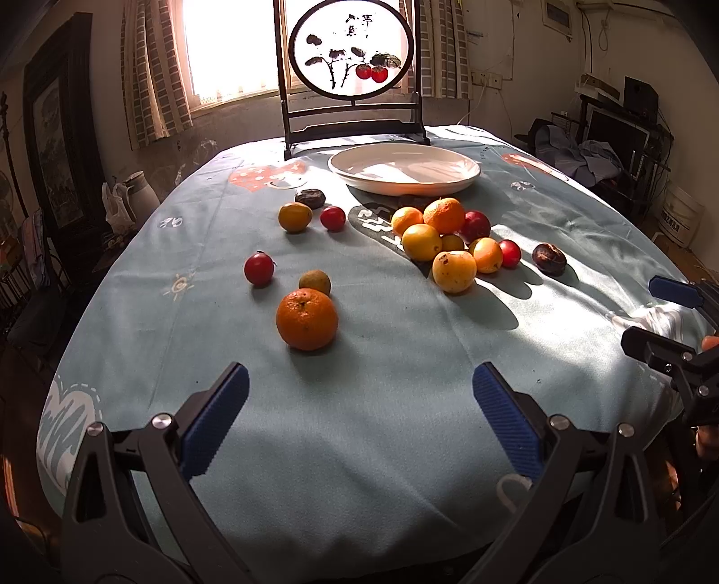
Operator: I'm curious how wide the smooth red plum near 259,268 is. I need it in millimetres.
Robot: 31 millimetres
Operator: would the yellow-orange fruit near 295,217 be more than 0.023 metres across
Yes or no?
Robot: Yes
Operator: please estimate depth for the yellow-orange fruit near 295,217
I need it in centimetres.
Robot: 31.7 centimetres
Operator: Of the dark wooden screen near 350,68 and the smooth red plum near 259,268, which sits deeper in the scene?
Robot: The dark wooden screen
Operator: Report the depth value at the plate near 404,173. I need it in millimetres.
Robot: 450 millimetres
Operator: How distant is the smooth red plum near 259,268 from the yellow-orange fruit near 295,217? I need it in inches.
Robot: 3.8 inches
